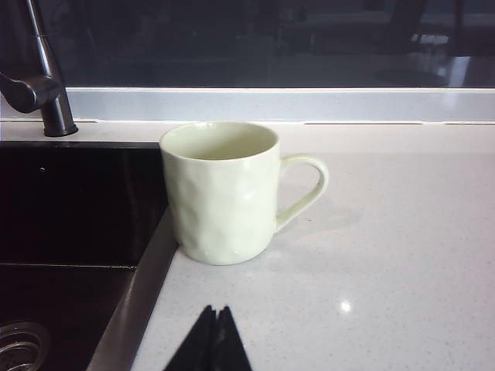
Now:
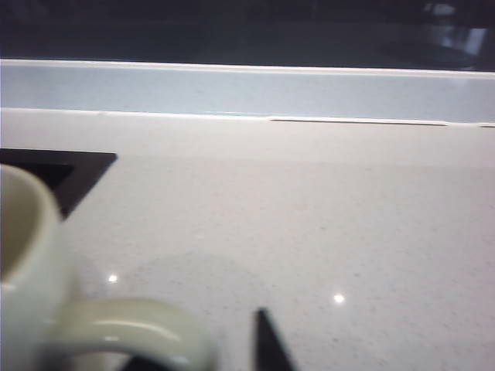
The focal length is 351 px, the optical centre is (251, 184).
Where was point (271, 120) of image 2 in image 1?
[305, 124]
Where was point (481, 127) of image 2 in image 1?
[446, 124]
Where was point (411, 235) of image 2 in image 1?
[399, 176]
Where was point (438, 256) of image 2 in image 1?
[413, 183]
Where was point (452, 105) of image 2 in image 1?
[426, 110]
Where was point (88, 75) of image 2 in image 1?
[183, 97]
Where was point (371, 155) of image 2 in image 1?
[374, 141]
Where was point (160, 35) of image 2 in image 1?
[231, 70]
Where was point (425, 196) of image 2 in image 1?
[407, 160]
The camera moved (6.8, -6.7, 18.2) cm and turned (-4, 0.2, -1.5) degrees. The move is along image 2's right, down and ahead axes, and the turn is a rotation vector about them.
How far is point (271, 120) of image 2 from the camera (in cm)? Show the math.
Match in image 1: (305, 124)
Lens distortion: small
Without the rotation = (305, 124) rotated by (4, -0.2, 1.5) degrees = (306, 100)
Shift in x = 306 - 271 = 35 px
Pixels from centre = 306 - 251 = 55 px
Depth = (focal length * move right - pixels from centre * move ahead) / shift = (351 * 6.8 - 55 * 18.2) / 35 = (2386.8 - 1001) / 35 = 1385.8 / 35 = 39.6 cm
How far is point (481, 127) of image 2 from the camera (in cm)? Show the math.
Match in image 1: (446, 124)
Lens distortion: small
Without the rotation = (446, 124) rotated by (4, -0.2, 1.5) degrees = (449, 104)
Shift in x = 449 - 481 = -32 px
Pixels from centre = 449 - 251 = 198 px
Depth = (focal length * move right - pixels from centre * move ahead) / shift = (351 * 6.8 - 198 * 18.2) / (-32) = (2386.8 - 3603.6) / (-32) = -1216.8 / (-32) = 38.0 cm
